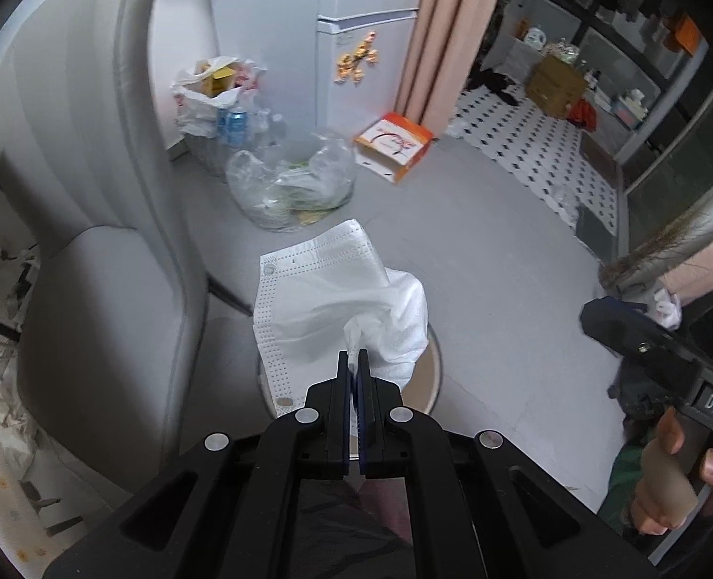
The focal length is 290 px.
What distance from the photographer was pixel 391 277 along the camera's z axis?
12.8cm

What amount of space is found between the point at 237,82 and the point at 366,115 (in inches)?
18.37

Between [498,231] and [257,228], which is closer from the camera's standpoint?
[257,228]

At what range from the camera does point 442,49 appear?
70.9cm

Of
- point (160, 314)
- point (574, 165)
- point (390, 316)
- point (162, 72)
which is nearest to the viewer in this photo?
point (390, 316)

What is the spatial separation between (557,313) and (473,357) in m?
0.437

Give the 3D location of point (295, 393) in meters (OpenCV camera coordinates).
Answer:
(-0.031, 0.053, 0.138)

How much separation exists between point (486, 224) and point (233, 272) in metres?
0.906

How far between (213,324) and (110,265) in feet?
1.415

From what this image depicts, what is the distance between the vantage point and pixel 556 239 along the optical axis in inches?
41.10

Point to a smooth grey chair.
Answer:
(92, 268)

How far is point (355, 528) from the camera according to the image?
206 mm

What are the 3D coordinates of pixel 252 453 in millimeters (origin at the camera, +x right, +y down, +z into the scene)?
(-29, 46, 67)

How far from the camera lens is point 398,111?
1.033 metres

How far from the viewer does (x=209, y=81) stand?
65.8cm

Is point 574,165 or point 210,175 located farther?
point 574,165

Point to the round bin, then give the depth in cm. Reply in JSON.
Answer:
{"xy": [433, 366], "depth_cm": 37.8}

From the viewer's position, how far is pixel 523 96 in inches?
62.53

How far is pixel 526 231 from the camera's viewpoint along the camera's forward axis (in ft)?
3.372
